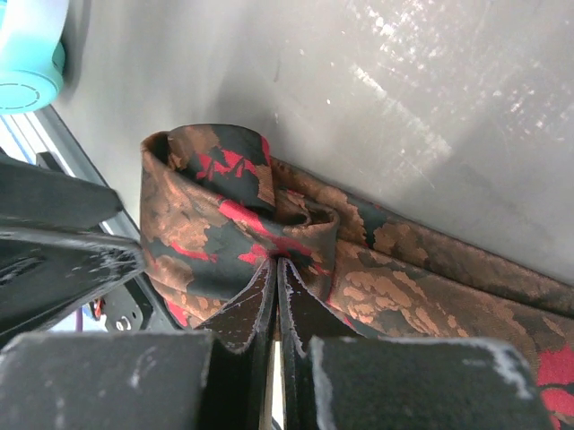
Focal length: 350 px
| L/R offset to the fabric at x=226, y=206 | 0.018 metres to the left |
